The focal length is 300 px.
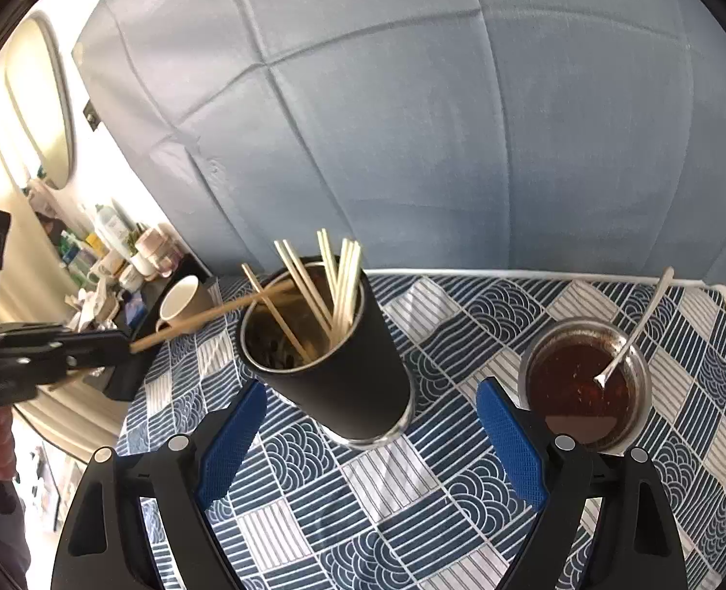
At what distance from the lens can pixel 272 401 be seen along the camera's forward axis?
345 mm

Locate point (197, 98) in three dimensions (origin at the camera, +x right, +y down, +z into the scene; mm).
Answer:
(-200, -239, 261)

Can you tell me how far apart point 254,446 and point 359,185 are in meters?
0.328

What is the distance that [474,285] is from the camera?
36.2 centimetres

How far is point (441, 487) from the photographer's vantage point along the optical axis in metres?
0.225

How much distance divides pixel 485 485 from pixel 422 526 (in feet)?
0.225

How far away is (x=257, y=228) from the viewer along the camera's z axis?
0.426 metres

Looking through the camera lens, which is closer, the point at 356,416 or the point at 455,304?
the point at 356,416

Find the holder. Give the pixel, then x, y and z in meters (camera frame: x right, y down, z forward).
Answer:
[329, 361], at (-0.020, 0.039, 0.173)

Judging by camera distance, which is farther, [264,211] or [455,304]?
[264,211]

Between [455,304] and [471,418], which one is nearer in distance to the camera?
[471,418]

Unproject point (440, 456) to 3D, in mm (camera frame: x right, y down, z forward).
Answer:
(73, 152, 245)

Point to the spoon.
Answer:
(630, 339)

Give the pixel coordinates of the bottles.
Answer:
[98, 244]

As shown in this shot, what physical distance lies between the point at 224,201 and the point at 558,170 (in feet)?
1.418

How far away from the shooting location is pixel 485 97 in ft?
0.648

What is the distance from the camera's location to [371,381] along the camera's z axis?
0.687ft

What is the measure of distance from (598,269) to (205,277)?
2.327 ft

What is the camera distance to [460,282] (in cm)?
37.2

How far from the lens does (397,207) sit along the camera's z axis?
1.074 feet
